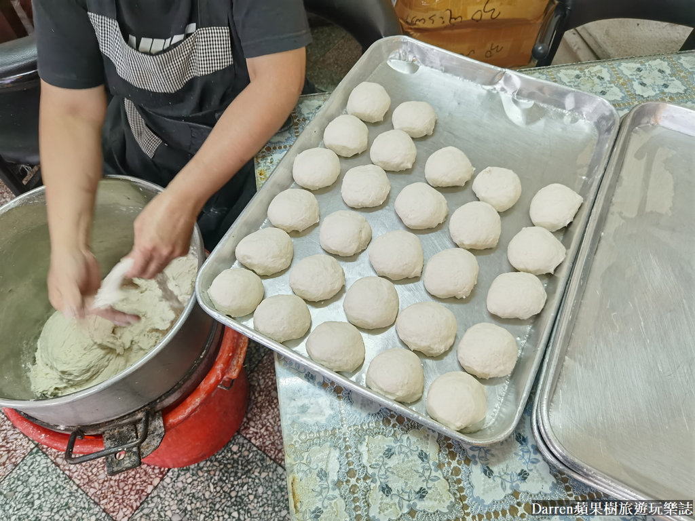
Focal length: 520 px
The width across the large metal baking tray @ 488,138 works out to forty-seven centimetres.
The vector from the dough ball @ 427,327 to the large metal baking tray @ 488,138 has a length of thirty-six centimetres.
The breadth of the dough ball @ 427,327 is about eight centimetres.
